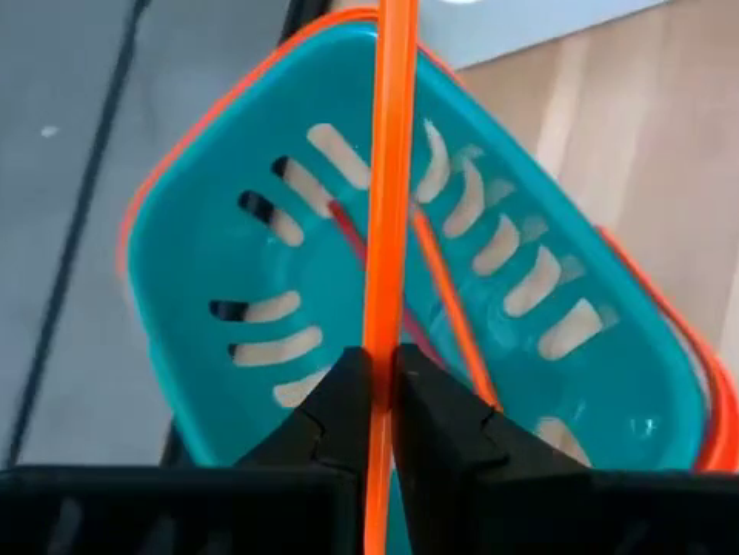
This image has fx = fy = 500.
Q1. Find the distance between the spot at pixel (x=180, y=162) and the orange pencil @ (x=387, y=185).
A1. 17 centimetres

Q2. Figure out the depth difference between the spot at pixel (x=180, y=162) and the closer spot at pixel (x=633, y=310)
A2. 8 centimetres

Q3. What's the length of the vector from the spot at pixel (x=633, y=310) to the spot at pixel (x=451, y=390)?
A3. 9 centimetres

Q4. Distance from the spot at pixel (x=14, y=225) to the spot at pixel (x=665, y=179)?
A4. 153 centimetres

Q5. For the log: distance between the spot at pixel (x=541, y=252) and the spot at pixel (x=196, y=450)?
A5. 18 centimetres

